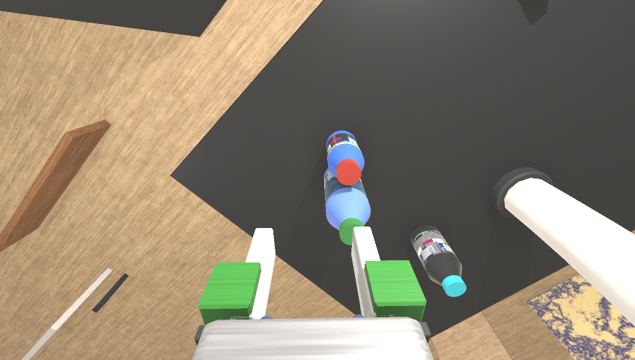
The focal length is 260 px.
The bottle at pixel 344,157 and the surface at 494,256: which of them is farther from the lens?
I'd go with the surface at 494,256.
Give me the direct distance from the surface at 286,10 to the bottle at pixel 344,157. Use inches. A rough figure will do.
Estimated: 40 inches.
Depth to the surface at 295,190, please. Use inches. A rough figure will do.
The camera is 18 inches from the surface at 295,190.
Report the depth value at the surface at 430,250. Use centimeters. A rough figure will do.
Its depth is about 43 centimeters.
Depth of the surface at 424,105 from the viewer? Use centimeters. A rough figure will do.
About 39 centimeters.
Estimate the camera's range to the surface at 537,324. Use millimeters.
Around 1934 millimeters.
